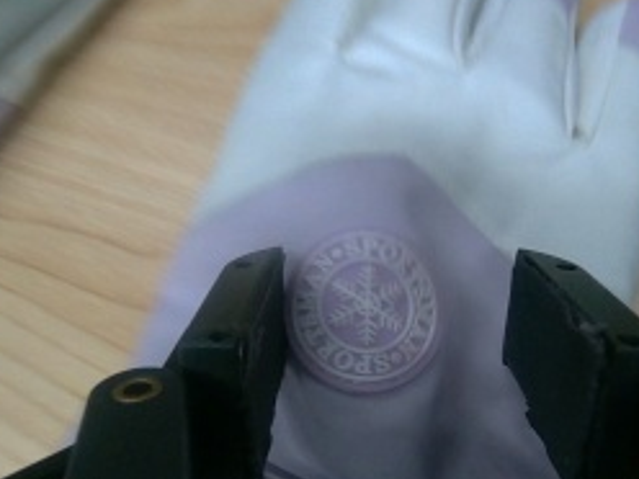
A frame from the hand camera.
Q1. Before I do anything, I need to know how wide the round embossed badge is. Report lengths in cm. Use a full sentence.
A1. The width of the round embossed badge is 2.4 cm.

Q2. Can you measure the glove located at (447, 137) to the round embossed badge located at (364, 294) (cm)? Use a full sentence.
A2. distance from the glove located at (447, 137) to the round embossed badge located at (364, 294) is roughly 4.0 cm

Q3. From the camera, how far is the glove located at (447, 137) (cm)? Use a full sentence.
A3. In this image, the depth of the glove located at (447, 137) is roughly 11.2 cm.

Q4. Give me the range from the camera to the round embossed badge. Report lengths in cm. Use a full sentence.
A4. Seen from the camera, the round embossed badge lies at a depth of 9.3 cm.

